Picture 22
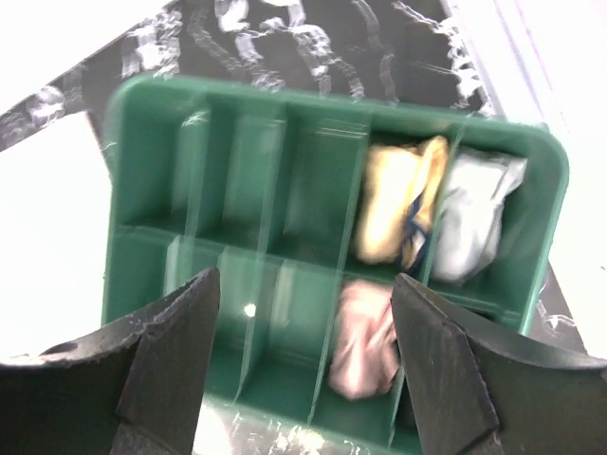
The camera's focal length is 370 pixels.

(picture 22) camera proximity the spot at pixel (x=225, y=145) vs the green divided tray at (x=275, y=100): The green divided tray at (x=275, y=100).
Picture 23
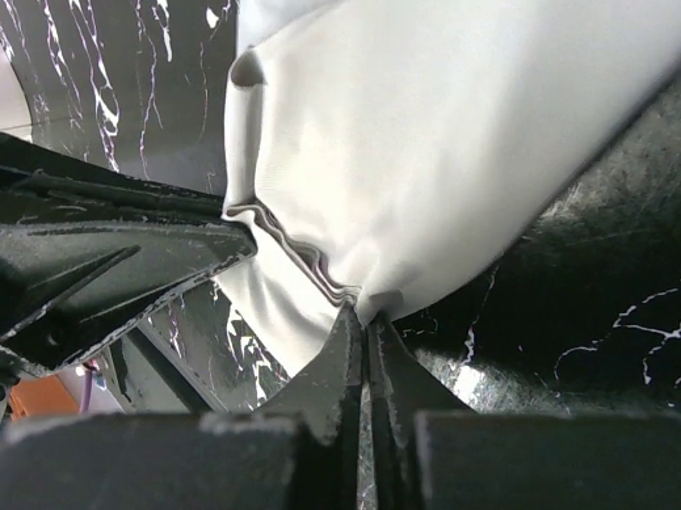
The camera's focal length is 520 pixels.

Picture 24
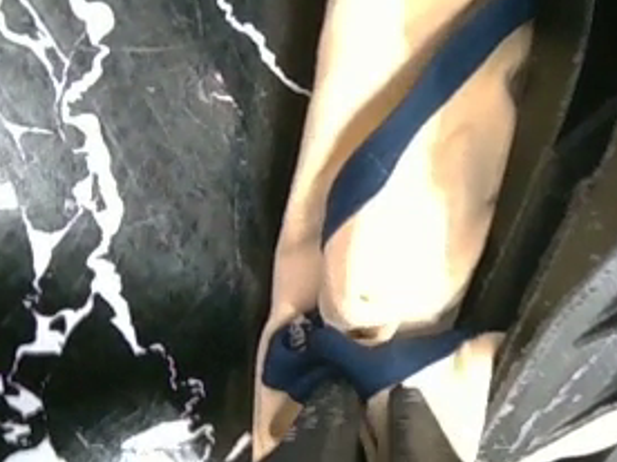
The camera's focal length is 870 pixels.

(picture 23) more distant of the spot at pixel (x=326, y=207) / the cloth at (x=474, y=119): The spot at pixel (x=326, y=207).
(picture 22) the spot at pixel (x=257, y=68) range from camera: 0.327 meters.
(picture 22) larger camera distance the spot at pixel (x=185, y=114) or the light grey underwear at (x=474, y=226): The spot at pixel (x=185, y=114).
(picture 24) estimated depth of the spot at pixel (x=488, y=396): 0.158 meters.
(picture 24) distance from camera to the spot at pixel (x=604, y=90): 0.142 meters.
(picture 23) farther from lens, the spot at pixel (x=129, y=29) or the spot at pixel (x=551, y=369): The spot at pixel (x=129, y=29).
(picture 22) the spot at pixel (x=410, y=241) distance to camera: 0.273 meters.
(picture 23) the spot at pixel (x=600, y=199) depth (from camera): 0.090 meters.
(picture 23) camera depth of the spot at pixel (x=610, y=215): 0.090 meters.
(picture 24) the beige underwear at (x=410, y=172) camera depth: 0.146 meters.
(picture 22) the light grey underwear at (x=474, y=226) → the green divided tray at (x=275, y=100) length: 0.167 meters.
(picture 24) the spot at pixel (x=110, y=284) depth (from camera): 0.130 meters.
